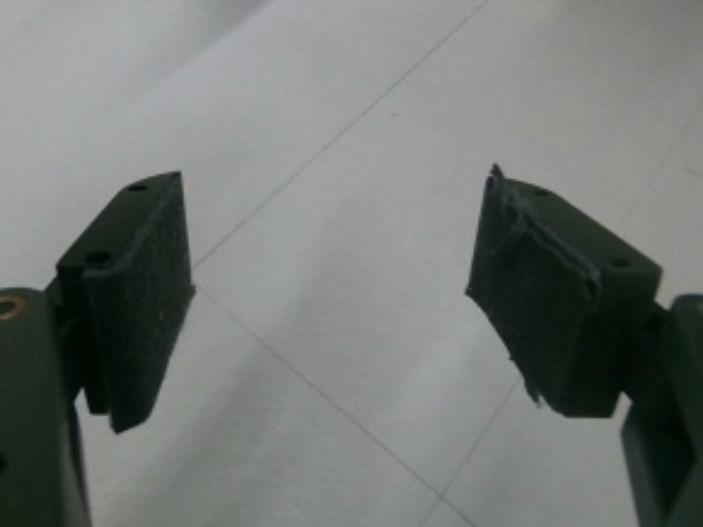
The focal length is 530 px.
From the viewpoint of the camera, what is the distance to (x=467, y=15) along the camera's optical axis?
22.2 cm

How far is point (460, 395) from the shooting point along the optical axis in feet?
0.48

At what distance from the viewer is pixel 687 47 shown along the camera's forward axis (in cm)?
22.6

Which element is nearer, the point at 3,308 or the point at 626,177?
the point at 3,308

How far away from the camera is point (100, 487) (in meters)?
0.12

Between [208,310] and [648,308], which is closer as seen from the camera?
[648,308]

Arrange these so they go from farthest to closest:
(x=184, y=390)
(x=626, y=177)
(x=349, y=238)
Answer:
(x=626, y=177) > (x=349, y=238) > (x=184, y=390)

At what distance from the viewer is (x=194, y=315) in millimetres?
149

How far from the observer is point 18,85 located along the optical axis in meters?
0.18

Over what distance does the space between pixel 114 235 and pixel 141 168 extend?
9.6 cm

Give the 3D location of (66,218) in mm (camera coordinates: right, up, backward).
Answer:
(-91, 14, -158)

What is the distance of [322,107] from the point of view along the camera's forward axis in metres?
0.19

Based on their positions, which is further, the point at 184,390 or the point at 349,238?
the point at 349,238

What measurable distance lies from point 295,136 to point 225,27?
0.204ft

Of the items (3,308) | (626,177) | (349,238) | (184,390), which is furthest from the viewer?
(626,177)

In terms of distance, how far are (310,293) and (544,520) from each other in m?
0.08

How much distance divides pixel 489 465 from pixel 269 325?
0.227ft

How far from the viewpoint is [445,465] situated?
0.454ft

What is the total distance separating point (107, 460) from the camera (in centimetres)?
12.8

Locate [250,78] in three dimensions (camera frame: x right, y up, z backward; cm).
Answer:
(-3.8, 6.9, -19.4)

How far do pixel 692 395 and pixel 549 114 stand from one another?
0.504ft

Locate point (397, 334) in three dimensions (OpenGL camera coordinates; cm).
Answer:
(1.3, -2.1, -15.3)

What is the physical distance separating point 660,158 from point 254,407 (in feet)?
0.54
